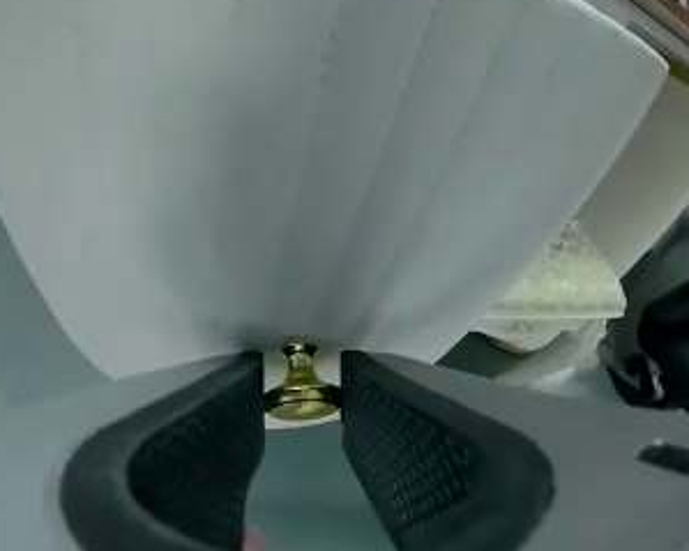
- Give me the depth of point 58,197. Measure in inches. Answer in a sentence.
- Point 58,197 lies at roughly 3.3 in from the camera.
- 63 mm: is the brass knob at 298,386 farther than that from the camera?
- Yes
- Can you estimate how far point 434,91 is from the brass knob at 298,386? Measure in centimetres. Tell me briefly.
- Straight-line distance, the brass knob at 298,386 to point 434,91: 9.9 cm.
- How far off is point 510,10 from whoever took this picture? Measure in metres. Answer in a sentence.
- Seen from the camera, point 510,10 lies at a depth of 0.064 m.
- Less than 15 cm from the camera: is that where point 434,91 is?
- Yes
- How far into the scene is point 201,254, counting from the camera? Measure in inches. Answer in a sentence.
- The estimated depth of point 201,254 from the camera is 3.8 in.
